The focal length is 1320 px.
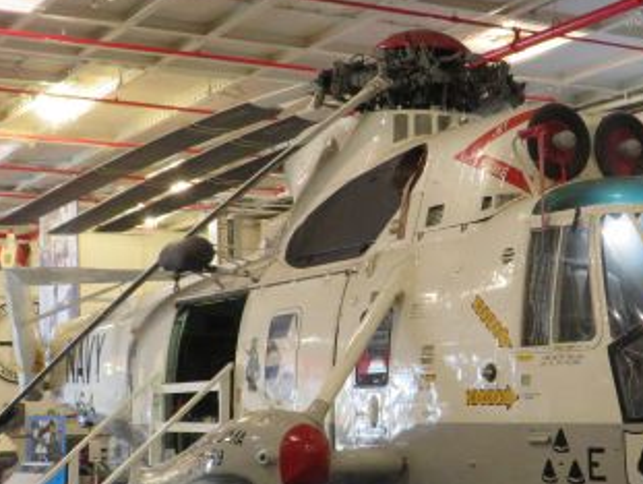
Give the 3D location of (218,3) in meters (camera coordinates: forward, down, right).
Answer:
(12.64, -2.23, -0.96)

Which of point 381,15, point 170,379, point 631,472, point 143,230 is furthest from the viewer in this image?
point 143,230

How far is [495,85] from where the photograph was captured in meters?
9.82

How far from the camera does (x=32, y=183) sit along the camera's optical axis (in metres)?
21.3

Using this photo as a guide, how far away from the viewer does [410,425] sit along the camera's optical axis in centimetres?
771

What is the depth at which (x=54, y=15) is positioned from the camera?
12.6 m

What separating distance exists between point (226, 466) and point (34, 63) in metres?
8.23

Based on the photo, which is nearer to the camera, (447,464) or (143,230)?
(447,464)

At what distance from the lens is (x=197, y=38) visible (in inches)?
527

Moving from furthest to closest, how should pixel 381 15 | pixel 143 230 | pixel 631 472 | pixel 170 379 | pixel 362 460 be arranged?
pixel 143 230 → pixel 381 15 → pixel 170 379 → pixel 362 460 → pixel 631 472

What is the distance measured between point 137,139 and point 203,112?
1.85m

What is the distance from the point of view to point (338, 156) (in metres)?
9.54

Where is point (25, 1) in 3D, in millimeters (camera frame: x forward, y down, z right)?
(12199, -2139, -2617)

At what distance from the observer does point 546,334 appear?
6.94 m

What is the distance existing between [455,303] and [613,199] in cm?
112

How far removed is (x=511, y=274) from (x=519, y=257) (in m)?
0.10

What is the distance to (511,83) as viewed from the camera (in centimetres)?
985

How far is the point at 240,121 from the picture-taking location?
10.2 meters

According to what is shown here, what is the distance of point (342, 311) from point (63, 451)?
532 cm

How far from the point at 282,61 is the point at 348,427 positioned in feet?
21.9

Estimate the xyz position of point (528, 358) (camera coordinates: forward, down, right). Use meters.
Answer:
(6.99, 0.62, 1.10)

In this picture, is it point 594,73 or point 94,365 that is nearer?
point 94,365
